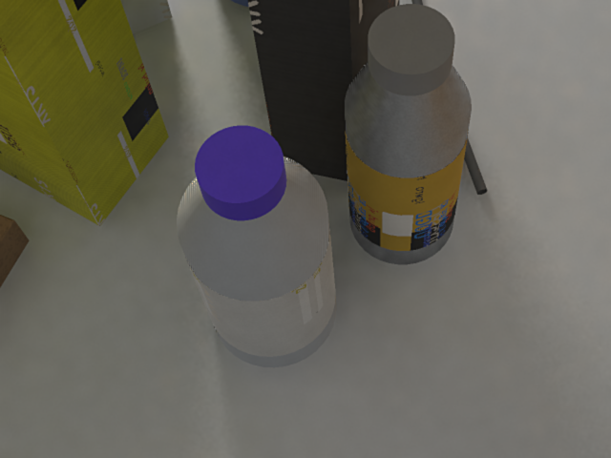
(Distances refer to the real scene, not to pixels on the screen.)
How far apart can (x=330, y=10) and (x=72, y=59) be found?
0.343ft

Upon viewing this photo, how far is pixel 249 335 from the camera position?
40.6 centimetres

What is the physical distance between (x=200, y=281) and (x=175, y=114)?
15.0 centimetres

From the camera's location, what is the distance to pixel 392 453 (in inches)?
16.60

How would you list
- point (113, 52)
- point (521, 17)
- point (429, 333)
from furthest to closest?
point (521, 17) > point (429, 333) > point (113, 52)

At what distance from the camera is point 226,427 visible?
0.431 m

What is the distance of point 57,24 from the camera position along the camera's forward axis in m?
0.373

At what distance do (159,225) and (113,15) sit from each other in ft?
0.367

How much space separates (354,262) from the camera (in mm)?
461

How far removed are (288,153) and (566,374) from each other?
0.160m

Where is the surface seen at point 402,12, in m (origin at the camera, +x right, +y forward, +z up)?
(0.034, 0.351, 0.076)

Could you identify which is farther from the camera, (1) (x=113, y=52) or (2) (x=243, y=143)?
(1) (x=113, y=52)

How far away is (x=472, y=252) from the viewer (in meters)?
0.460

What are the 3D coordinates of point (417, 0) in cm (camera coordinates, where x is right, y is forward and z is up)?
(5.8, 51.8, 11.8)

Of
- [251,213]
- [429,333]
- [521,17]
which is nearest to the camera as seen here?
[251,213]

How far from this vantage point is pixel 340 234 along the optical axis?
1.535 ft

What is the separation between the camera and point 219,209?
1.107 ft

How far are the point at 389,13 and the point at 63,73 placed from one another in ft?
0.428

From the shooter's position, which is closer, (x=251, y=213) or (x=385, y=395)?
(x=251, y=213)

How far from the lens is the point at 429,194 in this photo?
40.1cm

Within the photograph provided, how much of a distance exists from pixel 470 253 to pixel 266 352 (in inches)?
4.21

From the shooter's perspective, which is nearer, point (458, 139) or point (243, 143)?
point (243, 143)

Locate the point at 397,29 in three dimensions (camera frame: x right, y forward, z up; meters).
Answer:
(0.032, 0.348, 0.069)
